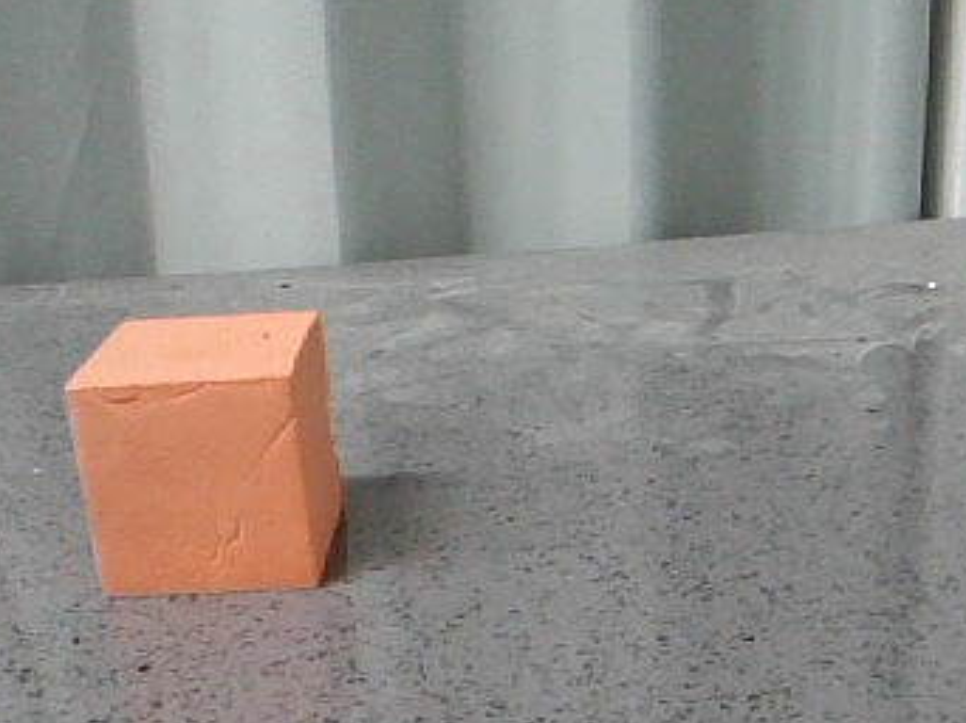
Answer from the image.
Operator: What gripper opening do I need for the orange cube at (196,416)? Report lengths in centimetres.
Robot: I'd estimate 7.1 cm.
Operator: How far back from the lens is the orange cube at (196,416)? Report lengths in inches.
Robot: I'd estimate 14.3 in.
